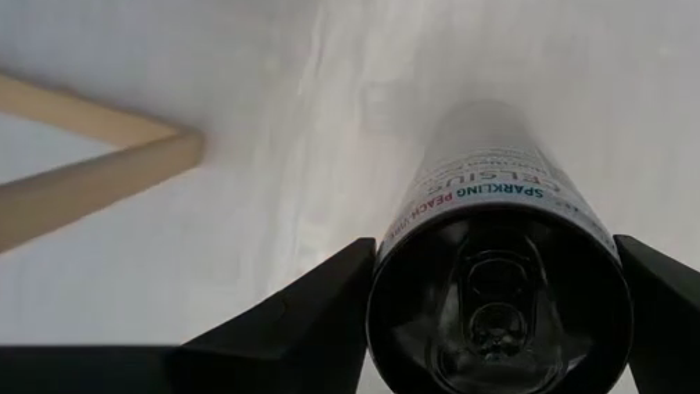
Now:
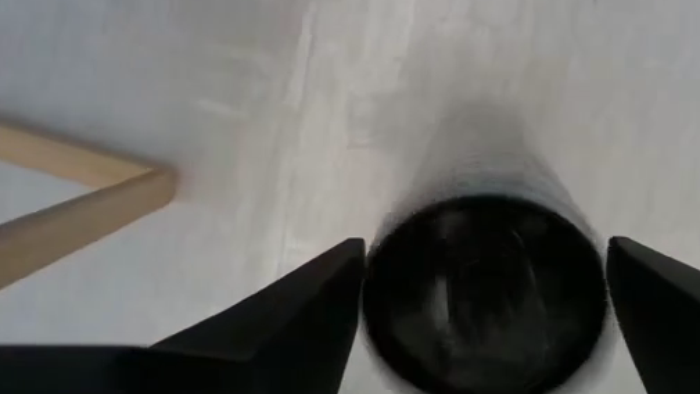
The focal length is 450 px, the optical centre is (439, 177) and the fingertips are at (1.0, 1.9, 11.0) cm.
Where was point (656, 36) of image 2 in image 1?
[670, 21]
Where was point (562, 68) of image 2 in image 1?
[571, 52]
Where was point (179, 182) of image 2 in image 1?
[205, 146]
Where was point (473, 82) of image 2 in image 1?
[482, 66]
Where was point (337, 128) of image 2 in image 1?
[352, 107]
